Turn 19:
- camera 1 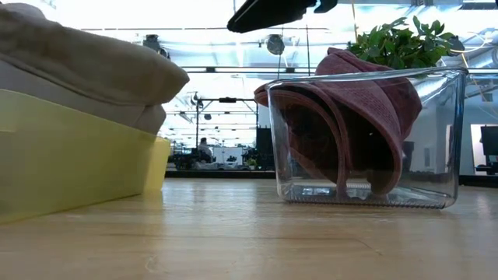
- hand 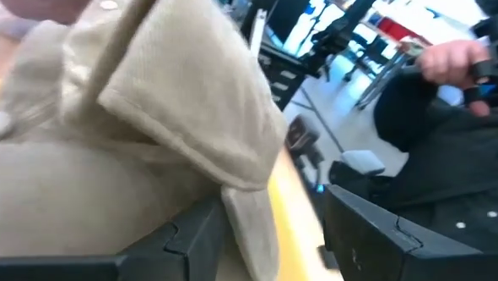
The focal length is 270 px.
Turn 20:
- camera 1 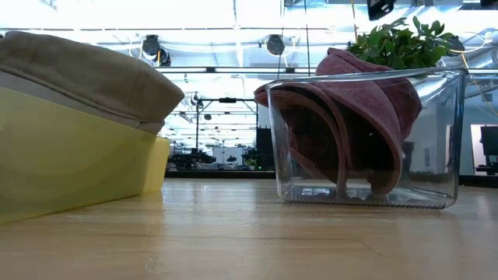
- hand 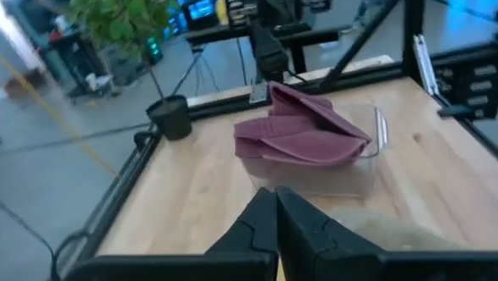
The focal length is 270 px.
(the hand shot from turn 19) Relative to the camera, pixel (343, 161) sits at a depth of 73.3 cm.
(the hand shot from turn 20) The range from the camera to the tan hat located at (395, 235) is 25.3 cm.
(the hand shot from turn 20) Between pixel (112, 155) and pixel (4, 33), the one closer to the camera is pixel (112, 155).
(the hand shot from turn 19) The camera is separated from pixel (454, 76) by 51.6 cm.
